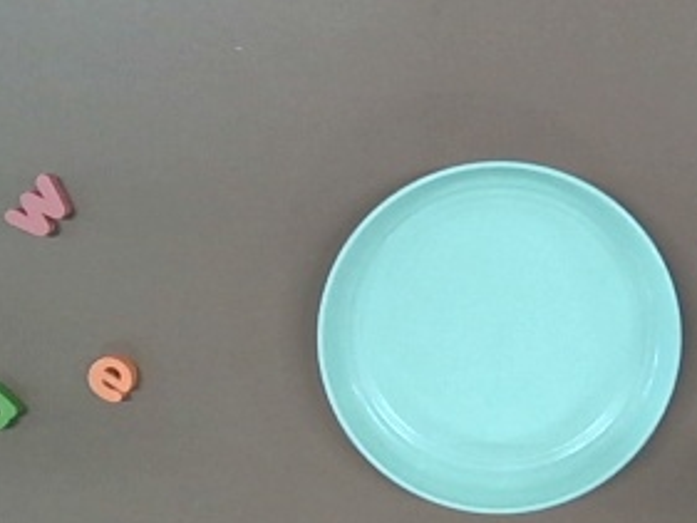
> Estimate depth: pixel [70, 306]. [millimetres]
About 584 millimetres.
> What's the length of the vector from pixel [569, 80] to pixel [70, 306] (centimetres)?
About 31.2 centimetres.
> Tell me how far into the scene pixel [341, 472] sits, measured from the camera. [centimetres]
About 57.4 centimetres.
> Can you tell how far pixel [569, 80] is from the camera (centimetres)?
About 51.0 centimetres.
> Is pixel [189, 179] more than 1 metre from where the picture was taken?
No.
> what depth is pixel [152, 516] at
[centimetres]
About 60.0 centimetres.
